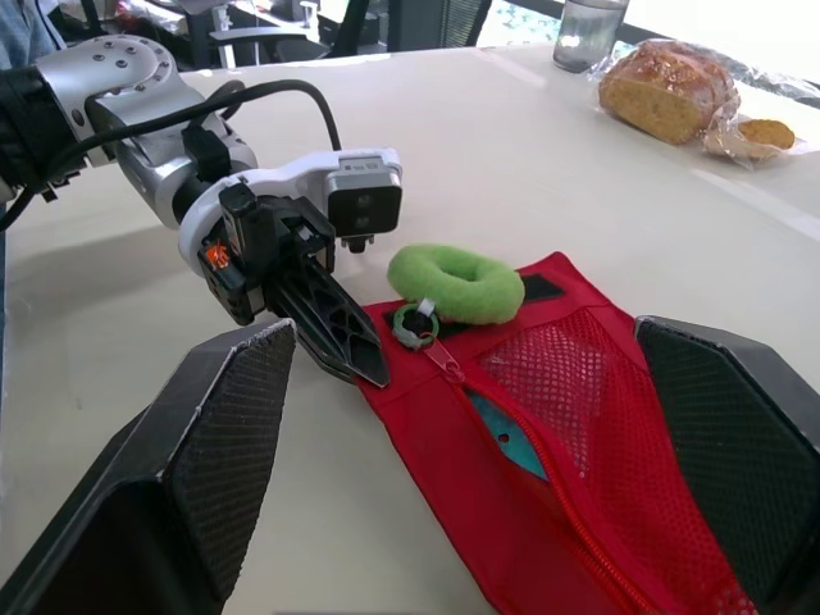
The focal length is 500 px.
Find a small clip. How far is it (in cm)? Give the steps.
Location: (418, 323)
Edges: (409, 304), (420, 348)
Apparent size = sqrt((420 - 409)^2 + (348 - 304)^2) = 45 px
Actual size: about 2.3 cm
Distance from the camera = focal length * actual size / apparent size = 500 * 2.3 / 45 = 25.6 cm
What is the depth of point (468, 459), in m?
0.226
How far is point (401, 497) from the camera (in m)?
0.219
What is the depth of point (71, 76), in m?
0.259
